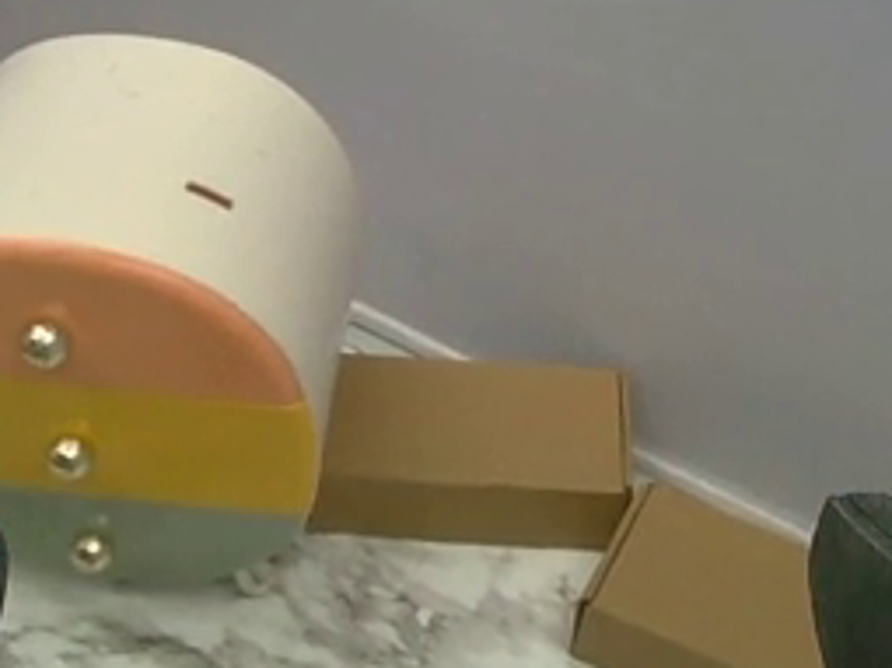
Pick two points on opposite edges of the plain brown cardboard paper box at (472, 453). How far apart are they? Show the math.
True size ≈ 10.6 cm
Endpoints: (468, 539), (477, 361)
Apparent size = √((477 − 468)² + (539 − 361)²) = 178 px
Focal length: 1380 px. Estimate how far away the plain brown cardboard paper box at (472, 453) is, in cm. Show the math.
Distance from the camera = focal length × true size / apparent size = 1380 × 10.6 / 178 = 82.2 cm
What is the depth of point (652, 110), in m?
0.70
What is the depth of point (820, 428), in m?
0.77
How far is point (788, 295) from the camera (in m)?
0.73
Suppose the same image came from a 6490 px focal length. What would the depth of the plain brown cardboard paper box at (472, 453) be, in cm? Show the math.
Distance from the camera = focal length × true size / apparent size = 6490 × 10.6 / 178 = 386.5 cm
